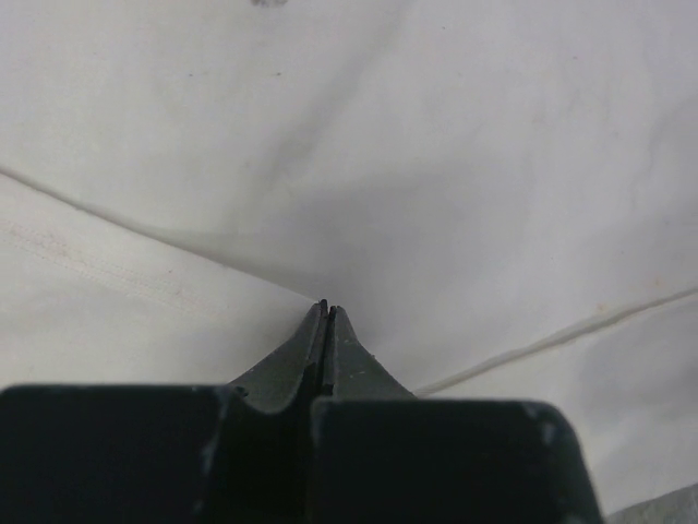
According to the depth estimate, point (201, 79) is 17.7cm from the camera.
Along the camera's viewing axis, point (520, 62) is 23.3cm out.
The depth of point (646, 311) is 26.7cm.
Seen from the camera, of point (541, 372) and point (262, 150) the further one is point (541, 372).
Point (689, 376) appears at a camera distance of 28.1cm.
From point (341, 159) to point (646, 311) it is 21.8cm.
